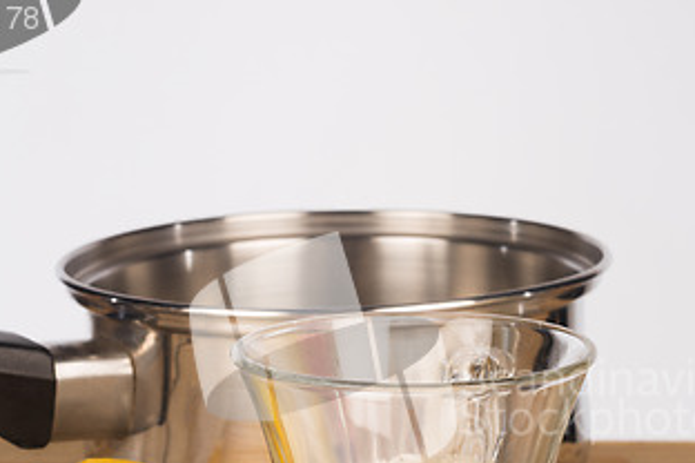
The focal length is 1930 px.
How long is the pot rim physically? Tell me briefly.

It measures roughly 7.9 inches.

